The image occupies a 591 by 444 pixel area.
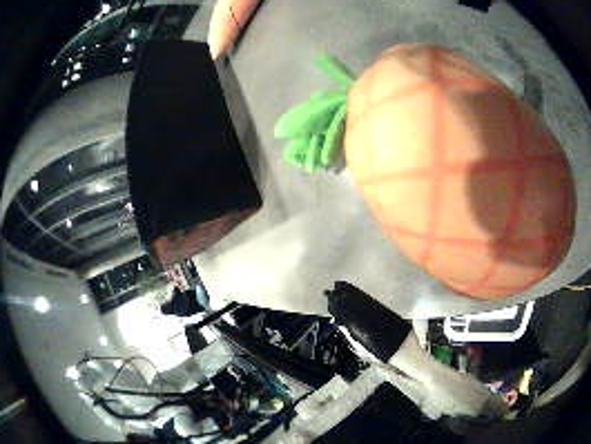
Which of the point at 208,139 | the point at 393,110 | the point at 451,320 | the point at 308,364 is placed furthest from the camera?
the point at 451,320

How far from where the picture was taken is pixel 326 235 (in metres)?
0.153

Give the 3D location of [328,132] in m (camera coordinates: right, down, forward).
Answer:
(0.016, -0.044, 0.076)

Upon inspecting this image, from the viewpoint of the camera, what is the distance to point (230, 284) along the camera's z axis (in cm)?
38.6

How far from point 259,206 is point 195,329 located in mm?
1402

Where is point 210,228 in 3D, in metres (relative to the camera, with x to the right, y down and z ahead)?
(-0.105, 0.007, 0.196)

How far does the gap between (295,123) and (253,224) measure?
17.4 cm

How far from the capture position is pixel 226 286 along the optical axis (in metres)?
0.420

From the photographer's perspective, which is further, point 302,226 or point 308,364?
point 308,364

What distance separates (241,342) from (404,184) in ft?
1.549

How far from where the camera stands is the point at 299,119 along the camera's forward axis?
0.078 metres

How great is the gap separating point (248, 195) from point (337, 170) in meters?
0.111

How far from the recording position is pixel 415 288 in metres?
0.105

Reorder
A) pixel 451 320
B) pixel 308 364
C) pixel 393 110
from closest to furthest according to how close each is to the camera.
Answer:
pixel 393 110 < pixel 308 364 < pixel 451 320

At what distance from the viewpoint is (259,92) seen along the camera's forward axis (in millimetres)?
165

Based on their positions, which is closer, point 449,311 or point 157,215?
point 449,311

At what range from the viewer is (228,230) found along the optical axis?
0.272 metres

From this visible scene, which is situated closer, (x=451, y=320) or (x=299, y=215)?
(x=299, y=215)

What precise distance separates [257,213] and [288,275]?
9.1 cm

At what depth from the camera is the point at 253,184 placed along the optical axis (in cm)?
20.5

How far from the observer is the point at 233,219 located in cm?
20.5

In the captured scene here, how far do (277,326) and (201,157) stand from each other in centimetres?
30.2

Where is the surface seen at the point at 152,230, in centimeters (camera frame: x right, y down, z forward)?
(-12.2, 0.5, 11.8)
